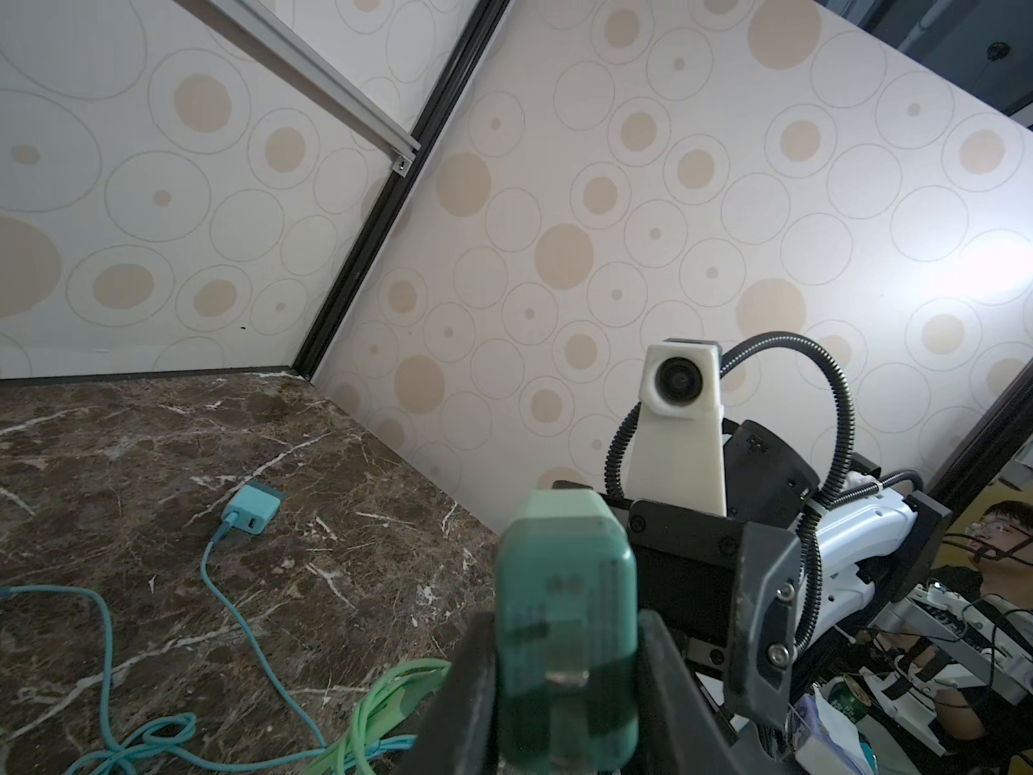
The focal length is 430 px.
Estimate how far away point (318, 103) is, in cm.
58.7
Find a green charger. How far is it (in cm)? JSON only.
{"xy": [565, 569], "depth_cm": 8.0}
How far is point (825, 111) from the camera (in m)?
0.669
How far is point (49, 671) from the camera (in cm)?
28.5
